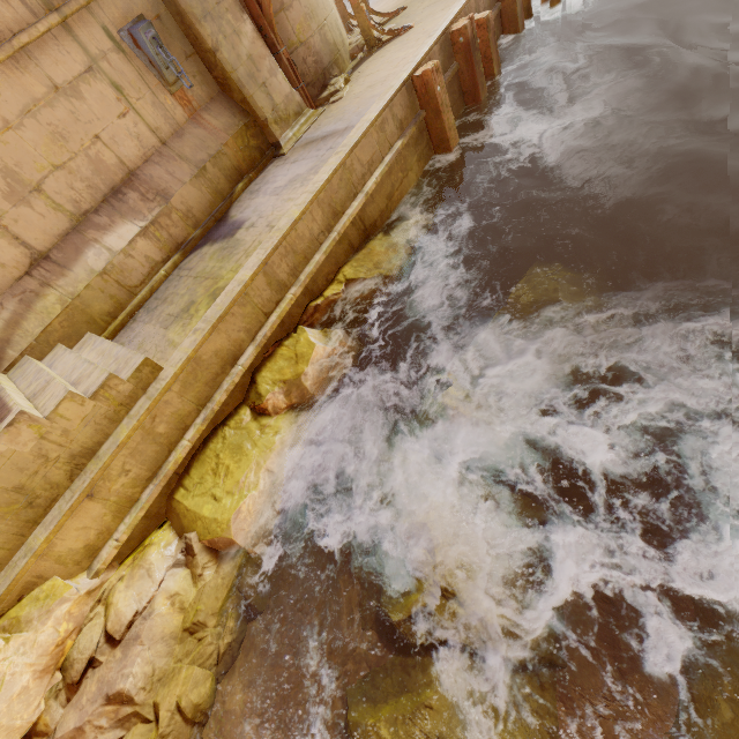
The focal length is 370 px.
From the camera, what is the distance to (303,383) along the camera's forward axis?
5398mm

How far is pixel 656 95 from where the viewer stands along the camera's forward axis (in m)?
7.18

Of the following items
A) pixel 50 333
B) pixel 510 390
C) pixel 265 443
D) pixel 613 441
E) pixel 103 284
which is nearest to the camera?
pixel 613 441

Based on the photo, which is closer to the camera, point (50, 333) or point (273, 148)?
point (50, 333)

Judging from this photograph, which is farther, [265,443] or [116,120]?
[116,120]

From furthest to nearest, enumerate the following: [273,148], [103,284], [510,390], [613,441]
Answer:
[273,148] > [103,284] > [510,390] > [613,441]

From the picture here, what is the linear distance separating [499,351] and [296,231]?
344 cm

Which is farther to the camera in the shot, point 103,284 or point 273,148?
point 273,148

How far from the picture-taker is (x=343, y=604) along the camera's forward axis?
4.02 metres

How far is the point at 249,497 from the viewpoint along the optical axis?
4.68 m

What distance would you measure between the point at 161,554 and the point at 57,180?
5571mm

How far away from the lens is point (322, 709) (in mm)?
3461

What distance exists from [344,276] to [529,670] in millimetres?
5447

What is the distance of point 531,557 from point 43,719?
201 inches

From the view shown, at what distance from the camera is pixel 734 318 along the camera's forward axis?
14.4ft

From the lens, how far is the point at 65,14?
5.13m

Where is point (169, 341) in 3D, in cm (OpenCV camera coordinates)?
(-276, -39, 508)

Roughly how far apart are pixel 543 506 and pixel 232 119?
8.20 m

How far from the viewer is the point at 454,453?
4.37 meters

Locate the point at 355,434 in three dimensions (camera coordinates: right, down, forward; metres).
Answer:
(-0.22, 0.99, 5.59)

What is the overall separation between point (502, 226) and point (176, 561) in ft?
24.5

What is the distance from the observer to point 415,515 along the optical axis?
4.00 metres

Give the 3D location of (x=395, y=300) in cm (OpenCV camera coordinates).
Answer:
(46, -121, 653)
